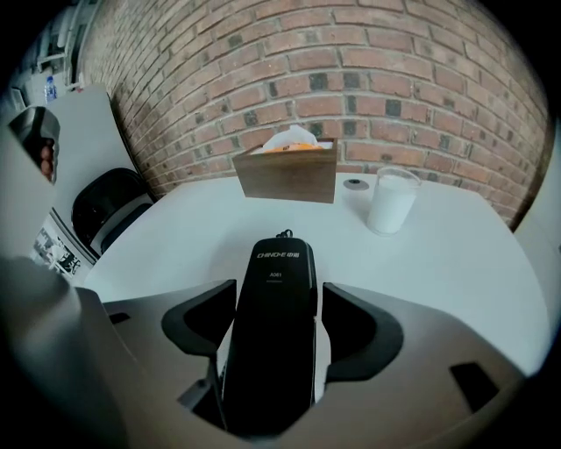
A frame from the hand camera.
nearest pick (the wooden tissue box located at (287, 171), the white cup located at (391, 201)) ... the white cup
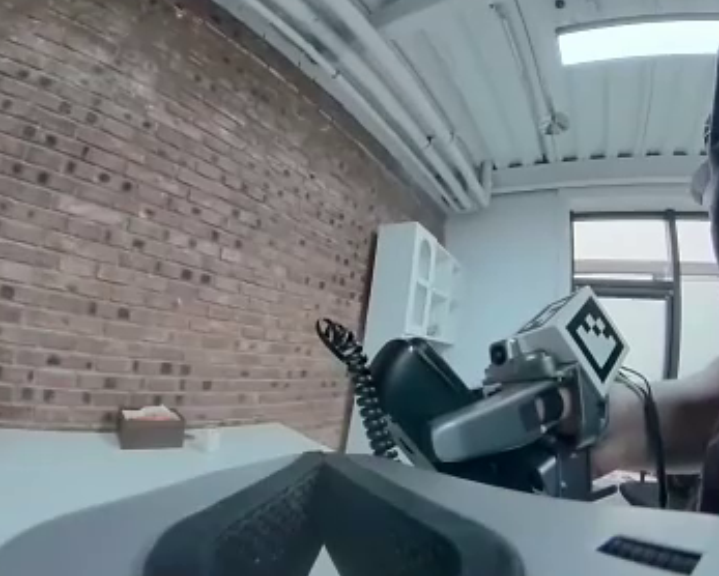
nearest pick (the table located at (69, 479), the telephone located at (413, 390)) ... the telephone
